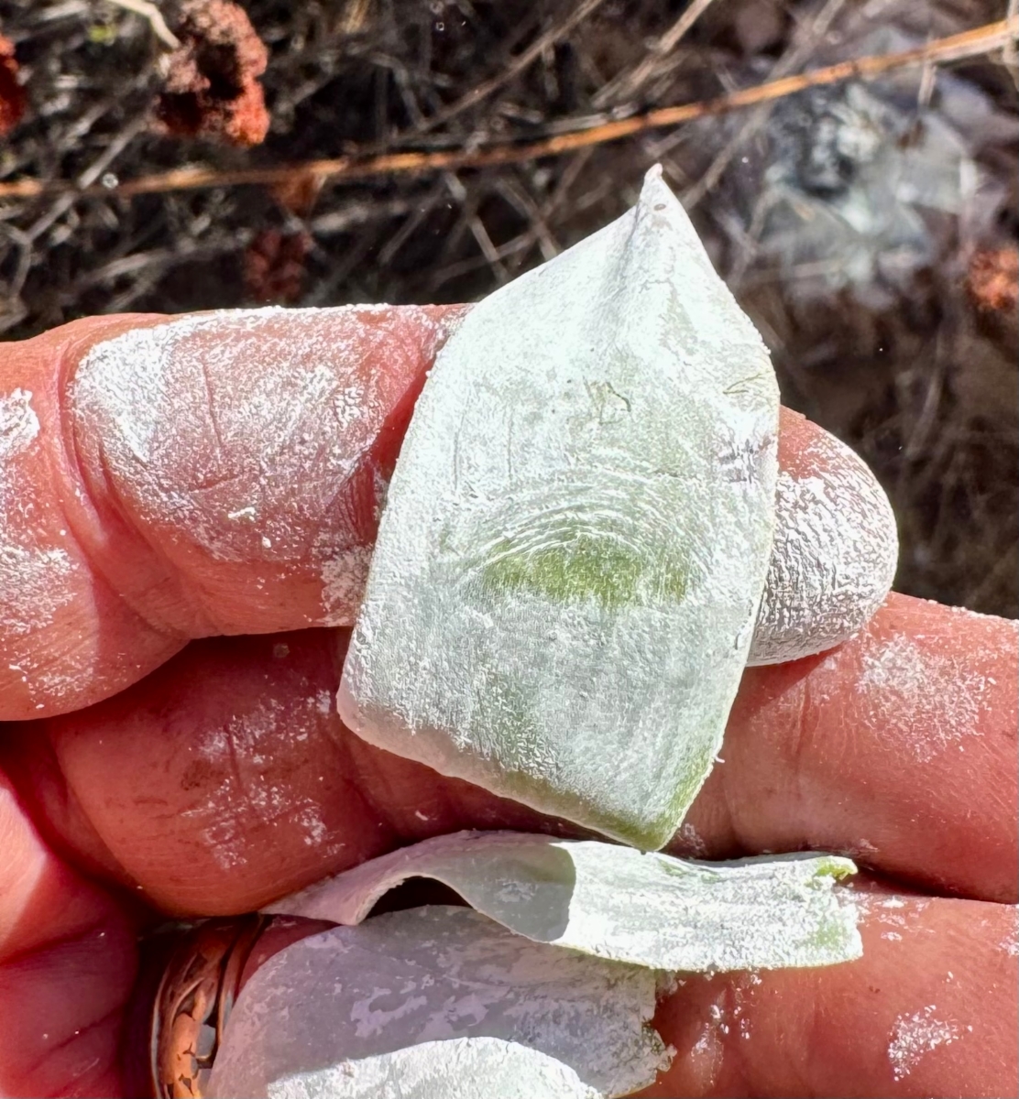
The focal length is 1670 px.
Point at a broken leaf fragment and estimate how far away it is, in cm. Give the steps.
Pixel: (579, 538)
Endpoints: (519, 796), (656, 175)
Span in the image = sqrt((656 - 519)**2 + (796 - 175)**2) = 636 px
Actual span ~ 3.9 cm
Distance from the camera = focal length * actual span / span in the image = 1670 * 3.9 / 636 = 10.2 cm
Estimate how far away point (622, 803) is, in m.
0.103
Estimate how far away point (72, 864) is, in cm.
12.9
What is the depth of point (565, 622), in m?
0.101
